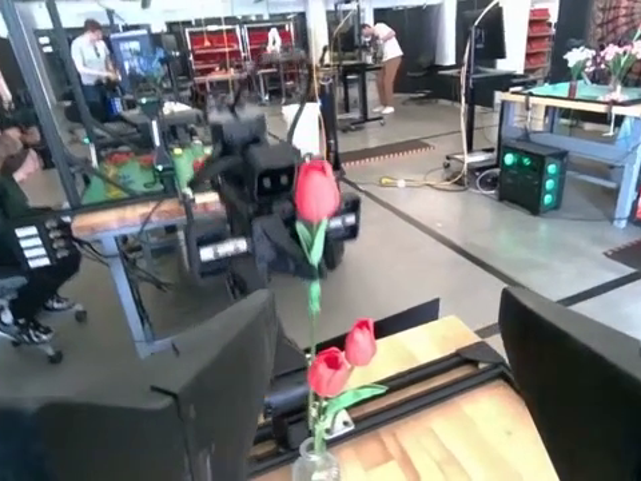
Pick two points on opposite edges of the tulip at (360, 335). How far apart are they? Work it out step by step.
Physical size ≈ 4.0 cm
Opposite edges: (360, 319), (360, 365)
Apparent size = 365 - 319 = 46 px
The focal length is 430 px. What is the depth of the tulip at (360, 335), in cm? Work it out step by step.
Distance from the camera = focal length × physical size / apparent size = 430 × 4.0 / 46 = 37.4 cm
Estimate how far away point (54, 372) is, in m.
2.009
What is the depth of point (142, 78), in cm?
280.8
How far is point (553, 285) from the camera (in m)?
2.452
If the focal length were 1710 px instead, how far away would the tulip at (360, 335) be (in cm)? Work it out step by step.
Distance from the camera = focal length × physical size / apparent size = 1710 × 4.0 / 46 = 148.7 cm
